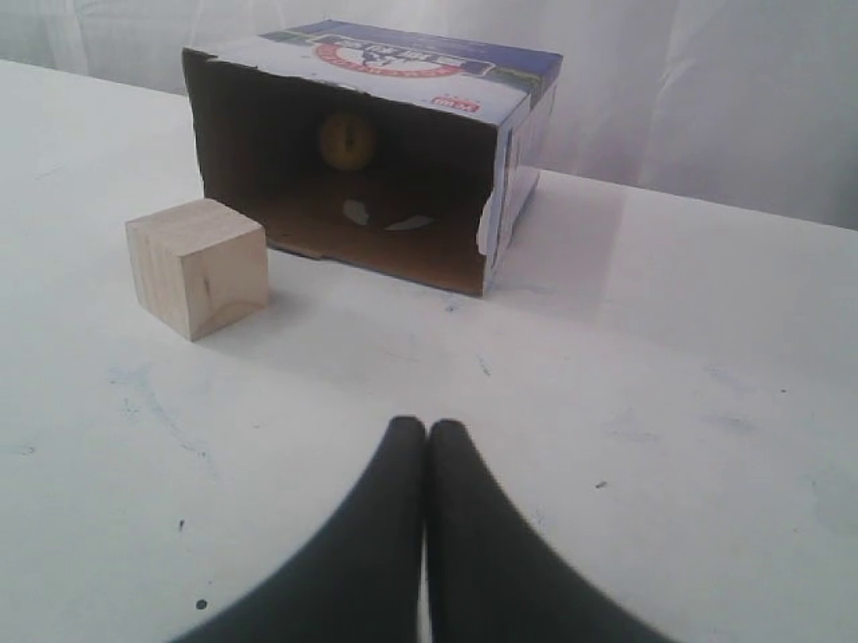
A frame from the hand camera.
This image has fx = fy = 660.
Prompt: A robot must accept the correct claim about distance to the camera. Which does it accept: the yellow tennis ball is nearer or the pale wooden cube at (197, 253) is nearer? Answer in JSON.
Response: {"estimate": "the pale wooden cube is nearer"}

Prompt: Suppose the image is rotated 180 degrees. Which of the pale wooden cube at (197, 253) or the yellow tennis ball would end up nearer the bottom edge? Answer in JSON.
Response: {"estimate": "the yellow tennis ball"}

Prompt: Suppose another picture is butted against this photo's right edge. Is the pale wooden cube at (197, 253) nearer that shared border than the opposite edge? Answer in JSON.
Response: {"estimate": "no"}

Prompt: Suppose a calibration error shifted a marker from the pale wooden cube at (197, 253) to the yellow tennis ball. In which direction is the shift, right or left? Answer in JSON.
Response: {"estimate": "right"}

